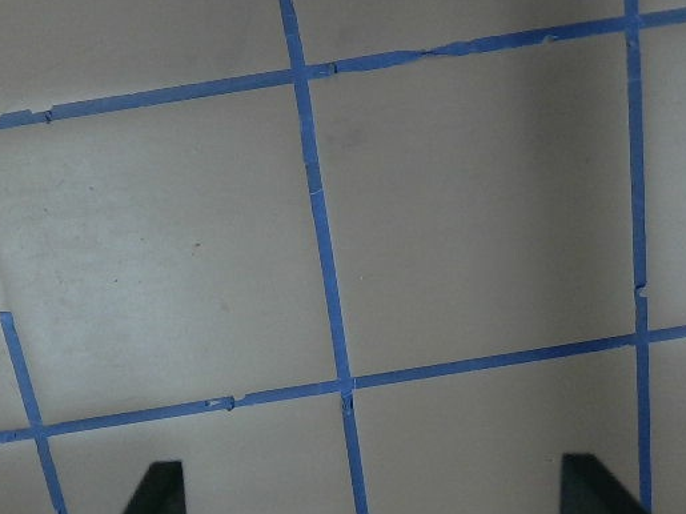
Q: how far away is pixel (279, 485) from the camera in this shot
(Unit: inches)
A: 20
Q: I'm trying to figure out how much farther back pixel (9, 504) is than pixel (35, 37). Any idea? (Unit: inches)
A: 3
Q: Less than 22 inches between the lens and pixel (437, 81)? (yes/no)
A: Yes
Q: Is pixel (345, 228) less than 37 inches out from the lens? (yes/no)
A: Yes
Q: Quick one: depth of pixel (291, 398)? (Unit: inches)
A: 19
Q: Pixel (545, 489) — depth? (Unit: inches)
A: 21
